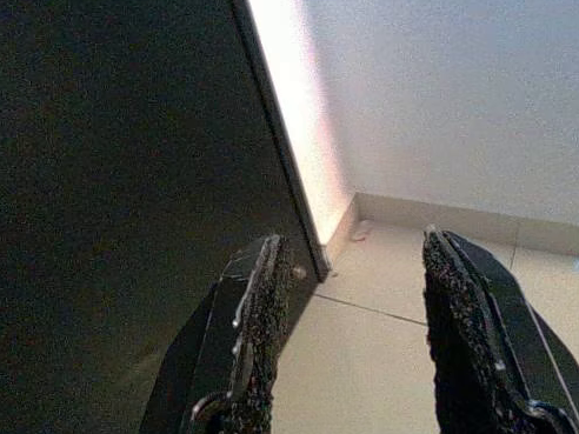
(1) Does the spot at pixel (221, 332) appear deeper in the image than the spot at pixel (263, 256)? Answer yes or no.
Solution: no
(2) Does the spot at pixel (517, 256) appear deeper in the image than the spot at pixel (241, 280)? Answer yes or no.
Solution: yes
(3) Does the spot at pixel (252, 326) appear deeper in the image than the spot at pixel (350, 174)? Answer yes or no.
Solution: no
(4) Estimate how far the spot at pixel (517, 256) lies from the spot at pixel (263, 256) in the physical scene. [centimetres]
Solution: 103
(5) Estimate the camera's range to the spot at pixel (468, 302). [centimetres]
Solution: 8
